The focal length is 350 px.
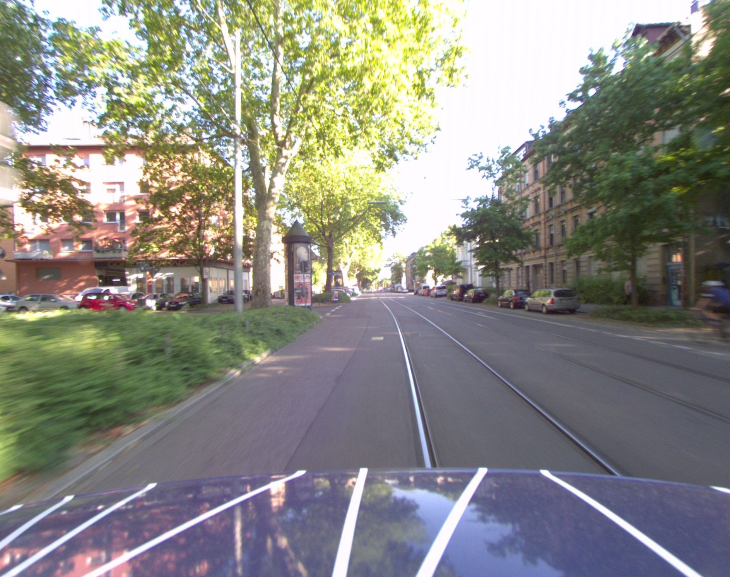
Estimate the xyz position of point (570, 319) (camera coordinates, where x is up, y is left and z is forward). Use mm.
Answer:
(-1561, -10482, 18014)

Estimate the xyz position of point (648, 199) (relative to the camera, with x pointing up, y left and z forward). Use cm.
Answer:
(311, -999, 1247)

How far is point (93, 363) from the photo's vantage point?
483 centimetres

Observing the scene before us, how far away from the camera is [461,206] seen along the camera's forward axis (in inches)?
1153

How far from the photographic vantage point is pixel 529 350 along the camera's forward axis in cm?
889

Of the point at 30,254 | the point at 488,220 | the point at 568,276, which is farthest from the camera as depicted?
the point at 30,254

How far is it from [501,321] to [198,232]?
2409 centimetres

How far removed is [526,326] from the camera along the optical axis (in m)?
14.0

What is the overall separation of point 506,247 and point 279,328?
87.7 ft

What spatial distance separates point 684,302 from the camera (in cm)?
1870

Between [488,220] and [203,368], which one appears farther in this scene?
[488,220]

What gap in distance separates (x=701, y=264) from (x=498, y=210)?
13.9 meters

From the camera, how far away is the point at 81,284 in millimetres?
34947

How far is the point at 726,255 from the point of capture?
18243mm

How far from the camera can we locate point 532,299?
72.9ft

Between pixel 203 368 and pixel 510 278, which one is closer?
pixel 203 368

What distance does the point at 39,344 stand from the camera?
5.11 m

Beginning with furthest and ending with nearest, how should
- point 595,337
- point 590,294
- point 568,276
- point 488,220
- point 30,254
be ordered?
point 30,254 > point 568,276 > point 488,220 > point 590,294 > point 595,337

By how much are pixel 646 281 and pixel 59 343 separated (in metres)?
27.0

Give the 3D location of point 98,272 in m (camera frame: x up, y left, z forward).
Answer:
(1.62, 26.88, 35.43)

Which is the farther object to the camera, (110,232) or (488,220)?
(110,232)

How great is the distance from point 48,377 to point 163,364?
201 centimetres

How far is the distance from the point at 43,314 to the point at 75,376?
20729 millimetres
